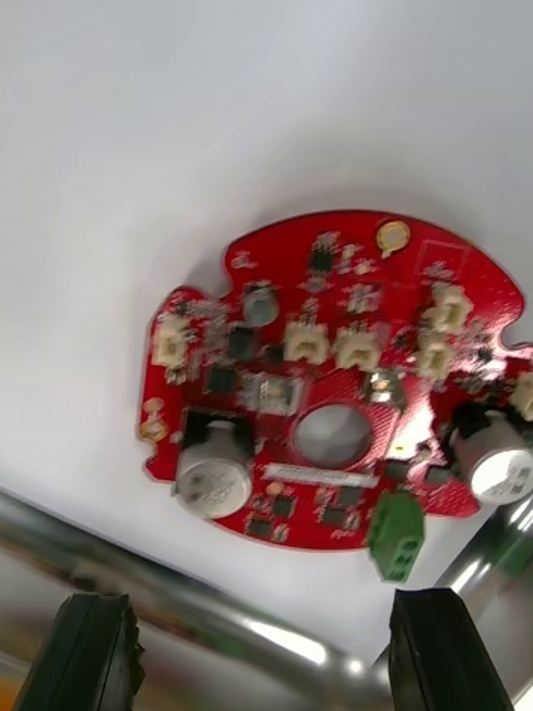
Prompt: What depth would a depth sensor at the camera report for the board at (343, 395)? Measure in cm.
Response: 13.4

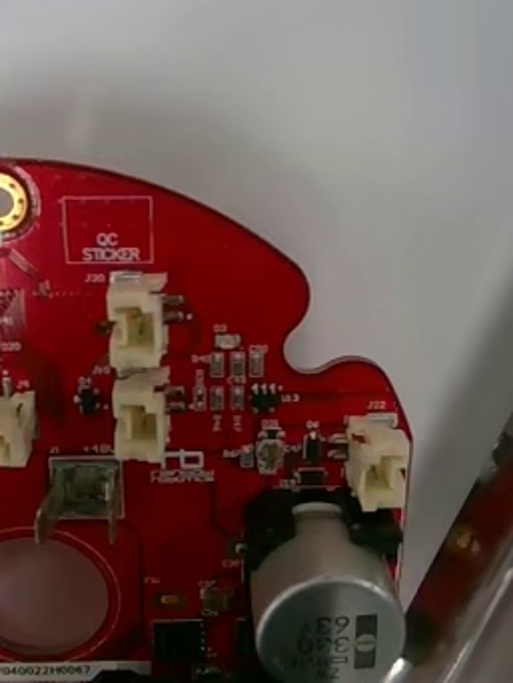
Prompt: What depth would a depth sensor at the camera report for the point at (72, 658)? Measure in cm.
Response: 10.4

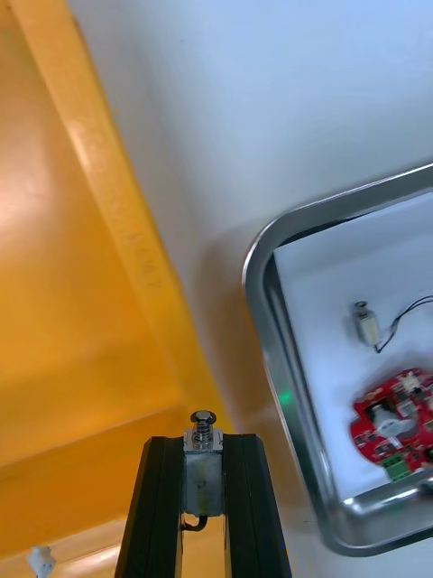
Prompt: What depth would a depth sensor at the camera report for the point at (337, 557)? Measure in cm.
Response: 29.4

